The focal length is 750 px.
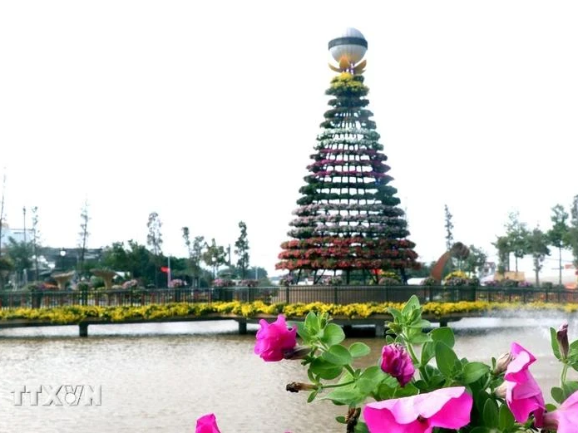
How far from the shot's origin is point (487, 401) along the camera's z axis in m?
1.42

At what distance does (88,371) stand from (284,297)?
33.1 ft

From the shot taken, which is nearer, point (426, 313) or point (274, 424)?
point (274, 424)

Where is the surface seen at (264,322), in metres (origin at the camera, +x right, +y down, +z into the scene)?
(-0.05, 0.23, 1.65)

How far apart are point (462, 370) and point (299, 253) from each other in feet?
84.3

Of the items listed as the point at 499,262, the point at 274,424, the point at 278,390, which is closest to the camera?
the point at 274,424

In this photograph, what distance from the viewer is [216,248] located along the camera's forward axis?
73891 millimetres

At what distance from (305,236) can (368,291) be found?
4468 millimetres

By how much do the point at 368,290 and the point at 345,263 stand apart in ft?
8.20

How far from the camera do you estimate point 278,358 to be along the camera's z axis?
1557mm

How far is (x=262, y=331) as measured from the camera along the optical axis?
1.58 meters

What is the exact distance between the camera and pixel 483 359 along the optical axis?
15.9 m

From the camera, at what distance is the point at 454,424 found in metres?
1.20

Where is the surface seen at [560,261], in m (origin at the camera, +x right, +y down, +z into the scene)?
(22.78, 3.76, 62.72)

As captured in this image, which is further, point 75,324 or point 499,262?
point 499,262

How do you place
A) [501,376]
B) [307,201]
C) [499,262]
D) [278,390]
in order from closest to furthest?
[501,376], [278,390], [307,201], [499,262]

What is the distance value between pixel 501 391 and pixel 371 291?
74.4 ft

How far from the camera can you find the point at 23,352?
63.5ft

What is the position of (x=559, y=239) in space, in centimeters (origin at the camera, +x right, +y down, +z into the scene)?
(2170, 187, 6011)

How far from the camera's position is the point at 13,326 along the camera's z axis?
24258mm

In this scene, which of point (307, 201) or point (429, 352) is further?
point (307, 201)

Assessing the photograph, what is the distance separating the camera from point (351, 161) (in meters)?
27.8
